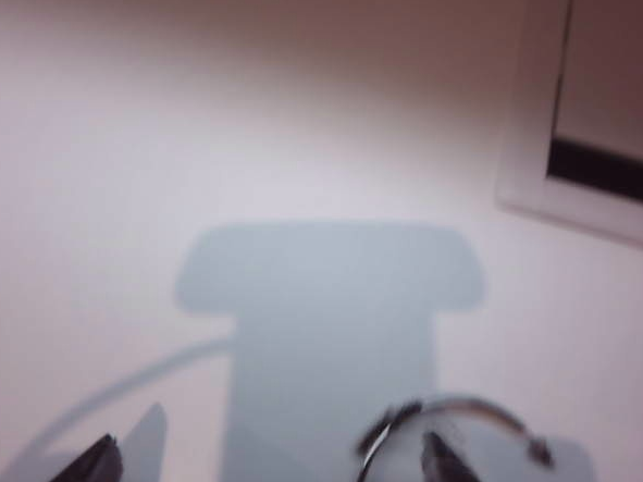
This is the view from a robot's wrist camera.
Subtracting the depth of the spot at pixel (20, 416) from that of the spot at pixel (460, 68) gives 44 mm.
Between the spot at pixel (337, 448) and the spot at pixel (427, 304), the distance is 46 mm.
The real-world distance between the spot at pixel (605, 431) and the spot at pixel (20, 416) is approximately 152 mm.
